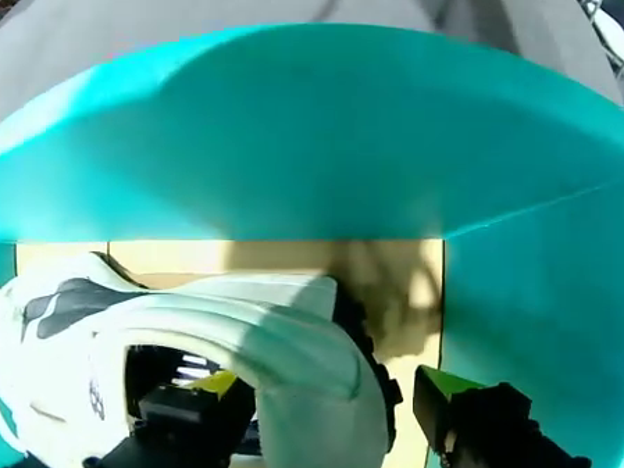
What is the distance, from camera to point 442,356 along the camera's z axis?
149 millimetres

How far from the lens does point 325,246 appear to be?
0.158m

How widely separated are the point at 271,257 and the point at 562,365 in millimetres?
142

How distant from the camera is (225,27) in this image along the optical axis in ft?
0.592

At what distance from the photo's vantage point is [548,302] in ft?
0.227

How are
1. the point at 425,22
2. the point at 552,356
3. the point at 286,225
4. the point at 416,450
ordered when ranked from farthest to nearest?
the point at 425,22 > the point at 416,450 > the point at 286,225 > the point at 552,356

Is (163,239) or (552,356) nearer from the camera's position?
(552,356)

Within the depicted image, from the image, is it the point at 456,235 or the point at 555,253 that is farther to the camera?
the point at 456,235

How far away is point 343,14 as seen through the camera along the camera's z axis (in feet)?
0.584

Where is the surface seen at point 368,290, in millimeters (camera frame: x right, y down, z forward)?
(31, 31, 156)

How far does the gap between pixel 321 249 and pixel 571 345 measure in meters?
0.126

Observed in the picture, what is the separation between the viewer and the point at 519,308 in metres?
0.085

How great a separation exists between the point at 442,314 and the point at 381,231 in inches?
2.71

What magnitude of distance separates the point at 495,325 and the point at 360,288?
0.075m

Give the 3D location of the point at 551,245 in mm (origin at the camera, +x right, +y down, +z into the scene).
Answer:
(74, 2, 69)

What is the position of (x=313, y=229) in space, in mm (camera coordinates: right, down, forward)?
(1, -2, 130)

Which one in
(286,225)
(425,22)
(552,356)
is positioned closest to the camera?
(552,356)

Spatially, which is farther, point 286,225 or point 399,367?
point 399,367

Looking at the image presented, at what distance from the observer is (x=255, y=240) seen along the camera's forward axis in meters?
0.159

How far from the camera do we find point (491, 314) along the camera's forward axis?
0.341 ft

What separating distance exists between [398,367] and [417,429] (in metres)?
0.052

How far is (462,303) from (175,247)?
0.529 feet

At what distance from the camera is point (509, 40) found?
0.174 m
